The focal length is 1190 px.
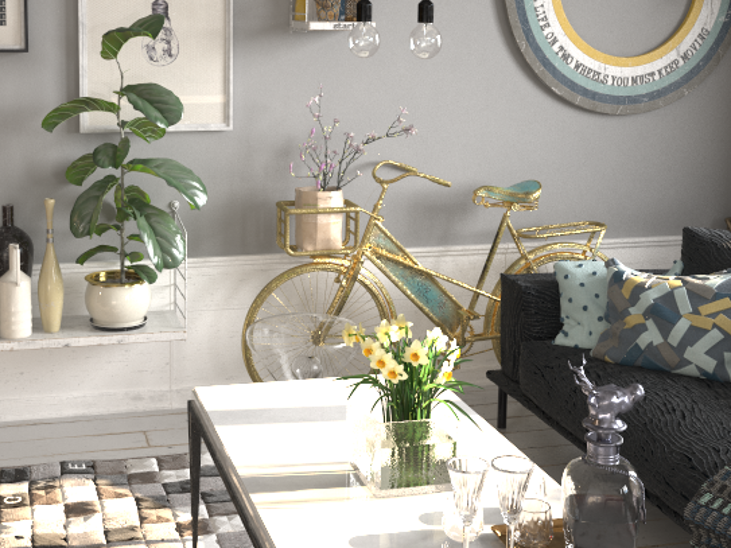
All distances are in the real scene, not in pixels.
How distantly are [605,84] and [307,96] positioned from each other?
1.26 metres

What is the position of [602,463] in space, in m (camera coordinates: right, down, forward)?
(0.44, 0.35, 2.30)

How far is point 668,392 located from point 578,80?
161cm

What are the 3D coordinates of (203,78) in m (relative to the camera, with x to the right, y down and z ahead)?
(-0.61, -0.74, 4.44)

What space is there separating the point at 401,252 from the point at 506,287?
448mm

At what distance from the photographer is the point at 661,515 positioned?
3905 millimetres

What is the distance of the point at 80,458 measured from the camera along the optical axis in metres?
4.19

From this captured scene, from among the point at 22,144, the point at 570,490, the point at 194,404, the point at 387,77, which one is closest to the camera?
the point at 570,490

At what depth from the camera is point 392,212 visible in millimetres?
4820

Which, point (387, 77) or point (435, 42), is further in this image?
point (387, 77)

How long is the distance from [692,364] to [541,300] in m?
0.65

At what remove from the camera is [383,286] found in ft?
15.3

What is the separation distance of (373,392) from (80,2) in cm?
214

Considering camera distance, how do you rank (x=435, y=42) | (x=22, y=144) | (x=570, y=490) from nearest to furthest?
(x=570, y=490), (x=435, y=42), (x=22, y=144)

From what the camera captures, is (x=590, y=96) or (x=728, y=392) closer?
(x=728, y=392)

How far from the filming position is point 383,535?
253cm

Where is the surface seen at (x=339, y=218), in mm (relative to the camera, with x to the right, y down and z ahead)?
(-97, -209, 4506)

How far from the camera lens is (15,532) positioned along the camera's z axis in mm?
3566

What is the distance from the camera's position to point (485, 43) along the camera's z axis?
15.7 feet

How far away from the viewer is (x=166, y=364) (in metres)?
4.68

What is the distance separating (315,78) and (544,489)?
239 cm

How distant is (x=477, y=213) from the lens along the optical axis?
4.93 metres
